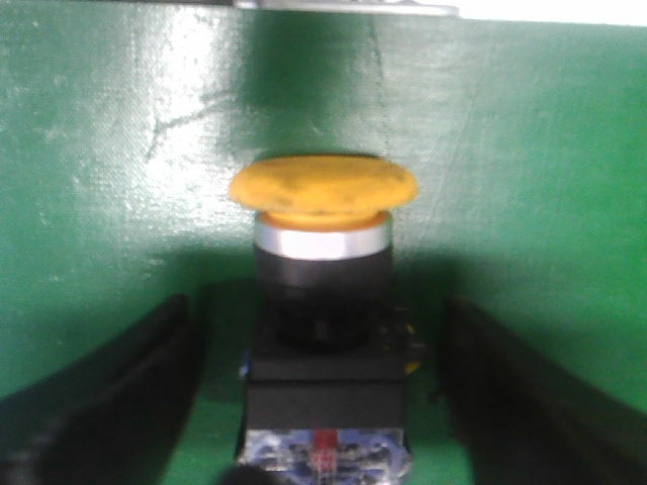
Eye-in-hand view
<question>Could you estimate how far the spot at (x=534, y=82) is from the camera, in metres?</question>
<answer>About 0.119 metres</answer>
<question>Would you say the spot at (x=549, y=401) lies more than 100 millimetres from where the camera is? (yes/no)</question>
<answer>No</answer>
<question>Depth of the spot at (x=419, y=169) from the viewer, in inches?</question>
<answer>About 4.8 inches</answer>
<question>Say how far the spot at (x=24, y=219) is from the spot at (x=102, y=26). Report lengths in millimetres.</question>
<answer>About 50 millimetres</answer>
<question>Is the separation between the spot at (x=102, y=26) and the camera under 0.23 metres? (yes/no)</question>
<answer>Yes</answer>
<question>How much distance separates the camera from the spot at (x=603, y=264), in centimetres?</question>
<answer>About 12.7 centimetres</answer>
